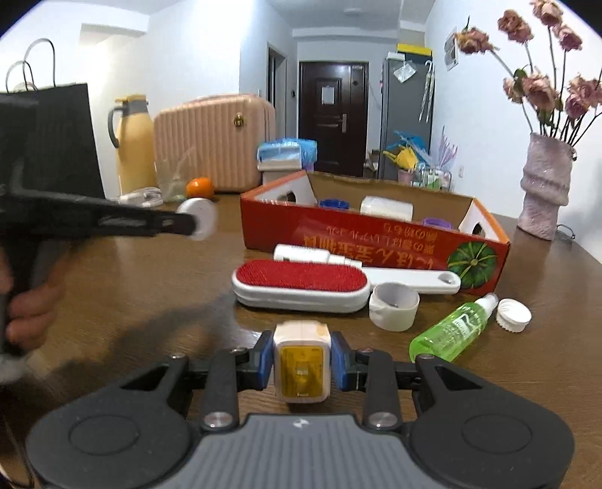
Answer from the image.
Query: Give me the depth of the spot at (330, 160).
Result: approximately 461.9 cm
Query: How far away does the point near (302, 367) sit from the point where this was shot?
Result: approximately 12.4 cm
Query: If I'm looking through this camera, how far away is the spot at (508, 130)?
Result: approximately 92.5 cm
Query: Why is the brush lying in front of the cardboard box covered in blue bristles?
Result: The brush's pad is actually red, not blue.
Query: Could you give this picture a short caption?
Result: Gripper holding a small item over a cluttered table
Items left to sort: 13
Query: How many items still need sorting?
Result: There are 13 items left to sort.
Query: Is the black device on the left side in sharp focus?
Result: No, it's blurry
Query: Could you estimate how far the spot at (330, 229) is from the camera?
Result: approximately 31.3 cm
